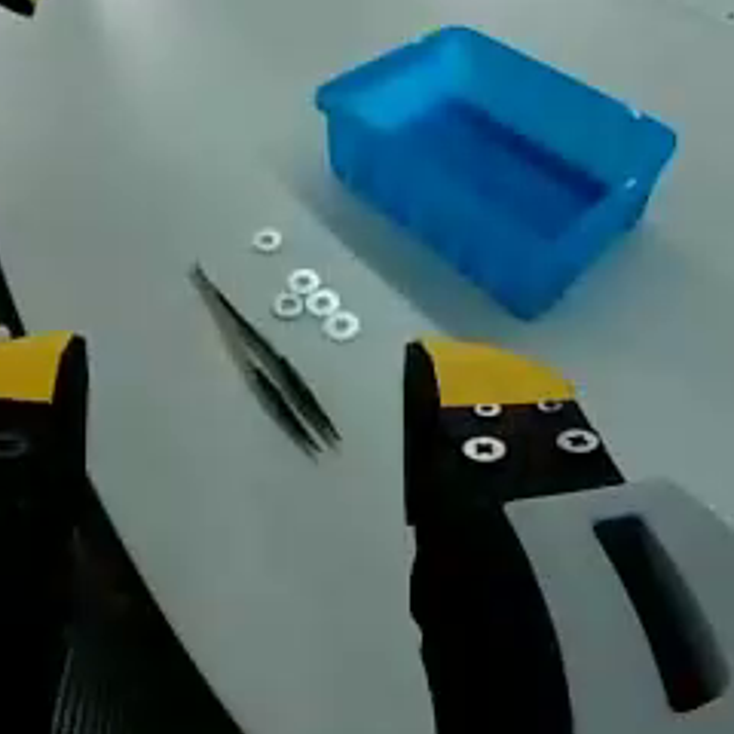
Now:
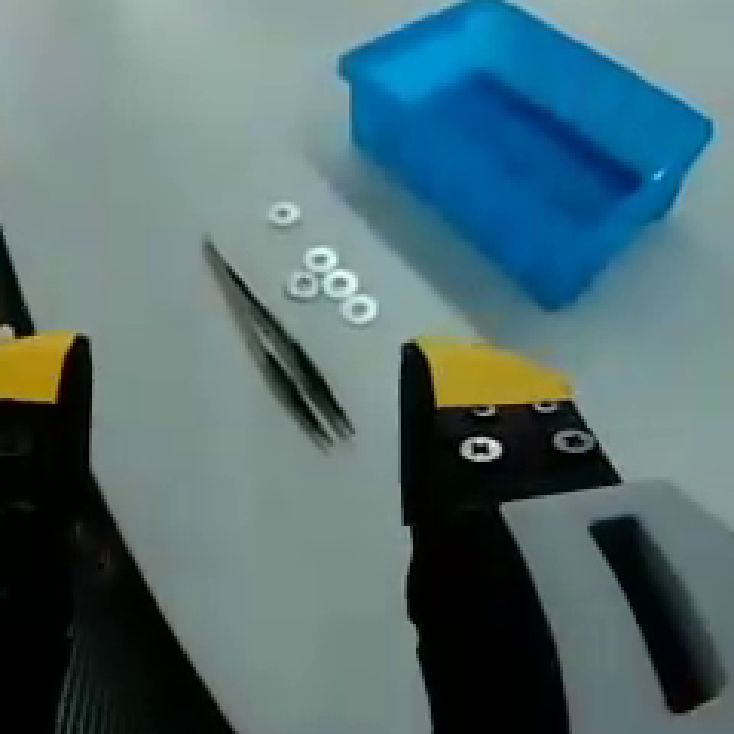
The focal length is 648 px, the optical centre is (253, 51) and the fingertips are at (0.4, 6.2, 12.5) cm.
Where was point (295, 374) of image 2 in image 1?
[283, 387]
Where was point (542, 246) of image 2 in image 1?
[515, 260]
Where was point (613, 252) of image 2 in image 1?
[586, 263]
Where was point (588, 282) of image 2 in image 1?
[562, 293]
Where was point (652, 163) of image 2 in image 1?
[621, 176]
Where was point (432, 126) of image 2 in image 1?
[407, 152]
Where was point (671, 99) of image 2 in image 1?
[636, 114]
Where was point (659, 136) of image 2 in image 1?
[625, 149]
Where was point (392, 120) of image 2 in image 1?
[369, 148]
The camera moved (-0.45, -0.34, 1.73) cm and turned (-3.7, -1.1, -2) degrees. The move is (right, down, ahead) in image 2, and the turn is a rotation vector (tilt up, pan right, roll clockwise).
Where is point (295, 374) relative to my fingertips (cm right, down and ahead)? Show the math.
Same point in image 1: (283, 387)
Lens distortion: too large to triangulate
Depth ≈ 23.8 cm
Right of the camera ≈ 1.7 cm
Down from the camera ≈ 13.0 cm
From the fingertips = (right, down, depth) − fingertips = (1.7, 13.0, 23.8) − (0.4, 6.2, 12.5) = (1.3, 6.8, 11.3) cm
Between the fingers? no
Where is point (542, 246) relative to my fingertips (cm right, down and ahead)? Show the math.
Same point in image 1: (515, 260)
Lens distortion: too large to triangulate
Depth ≈ 23.6 cm
Right of the camera ≈ 11.8 cm
Down from the camera ≈ 7.9 cm
From the fingertips = (right, down, depth) − fingertips = (11.8, 7.9, 23.6) − (0.4, 6.2, 12.5) = (11.4, 1.7, 11.1) cm
Between the fingers? no
